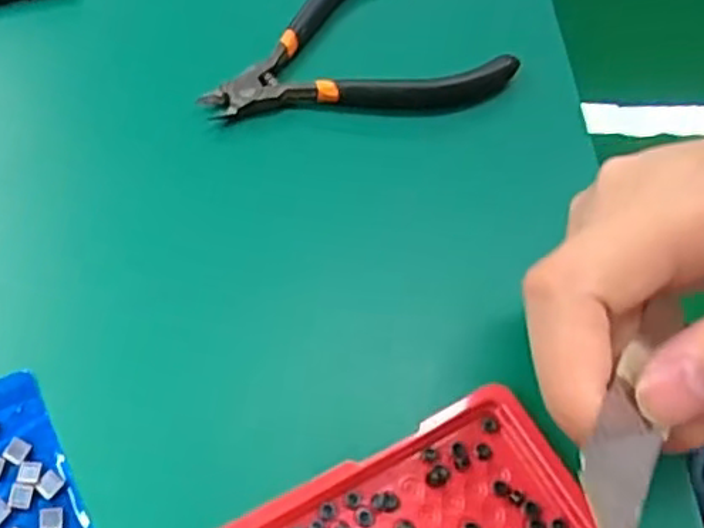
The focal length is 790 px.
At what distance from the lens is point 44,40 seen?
0.307 m

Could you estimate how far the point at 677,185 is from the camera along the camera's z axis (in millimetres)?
183

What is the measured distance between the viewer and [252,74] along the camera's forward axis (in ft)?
0.944

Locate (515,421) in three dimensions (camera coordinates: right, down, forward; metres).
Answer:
(0.046, 0.045, 0.237)

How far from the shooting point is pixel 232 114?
0.283 m

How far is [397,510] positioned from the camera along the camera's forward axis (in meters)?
0.225

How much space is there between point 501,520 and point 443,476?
19mm

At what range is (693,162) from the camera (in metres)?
0.189

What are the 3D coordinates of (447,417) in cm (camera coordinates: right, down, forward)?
(2.7, 4.5, 24.0)

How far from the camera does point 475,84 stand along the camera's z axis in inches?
11.80

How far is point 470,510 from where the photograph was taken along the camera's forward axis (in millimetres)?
229

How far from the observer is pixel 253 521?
213 mm

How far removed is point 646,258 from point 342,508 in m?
0.105

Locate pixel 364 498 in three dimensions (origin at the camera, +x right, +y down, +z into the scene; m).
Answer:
(0.003, 0.064, 0.224)

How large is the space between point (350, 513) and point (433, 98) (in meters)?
0.153
